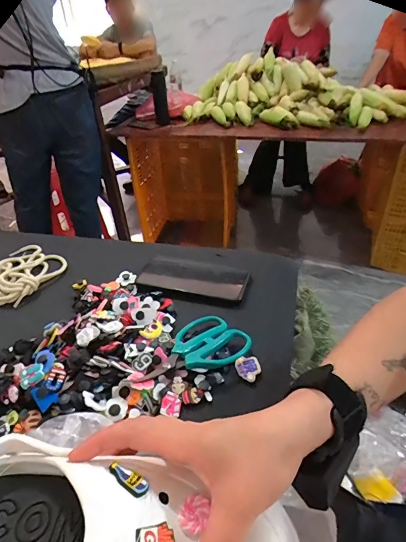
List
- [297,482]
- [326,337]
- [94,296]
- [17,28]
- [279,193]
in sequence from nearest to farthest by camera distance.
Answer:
[297,482] < [94,296] < [326,337] < [17,28] < [279,193]

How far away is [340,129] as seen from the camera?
1.55m

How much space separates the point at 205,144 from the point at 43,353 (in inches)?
59.09

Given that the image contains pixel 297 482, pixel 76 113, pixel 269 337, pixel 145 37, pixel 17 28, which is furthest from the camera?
pixel 145 37

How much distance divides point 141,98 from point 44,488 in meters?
2.80

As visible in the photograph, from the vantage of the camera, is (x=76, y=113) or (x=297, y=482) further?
(x=76, y=113)

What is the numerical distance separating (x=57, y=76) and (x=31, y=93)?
0.375 feet

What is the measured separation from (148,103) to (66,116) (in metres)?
0.48

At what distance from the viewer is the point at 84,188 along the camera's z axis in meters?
1.55

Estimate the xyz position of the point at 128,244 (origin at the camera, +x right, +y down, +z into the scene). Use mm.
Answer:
(-132, -47, 619)

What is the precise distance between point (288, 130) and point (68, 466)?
1.57m

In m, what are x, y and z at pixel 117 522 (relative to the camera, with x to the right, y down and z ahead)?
(-0.050, 0.147, 0.205)

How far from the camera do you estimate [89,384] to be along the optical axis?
371mm

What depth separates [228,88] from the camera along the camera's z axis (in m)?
1.86

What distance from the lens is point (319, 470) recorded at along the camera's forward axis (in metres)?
0.26

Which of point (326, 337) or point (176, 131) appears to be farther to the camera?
point (176, 131)

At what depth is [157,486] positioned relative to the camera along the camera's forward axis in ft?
0.79

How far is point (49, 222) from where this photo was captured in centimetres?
165.6

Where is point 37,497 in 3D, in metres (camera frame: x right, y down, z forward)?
(-0.120, 0.163, 0.252)

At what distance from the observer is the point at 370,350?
0.957 ft

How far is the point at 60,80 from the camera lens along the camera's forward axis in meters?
1.27

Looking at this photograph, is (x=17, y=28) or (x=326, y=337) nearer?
(x=326, y=337)

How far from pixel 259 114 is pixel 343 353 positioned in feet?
5.52
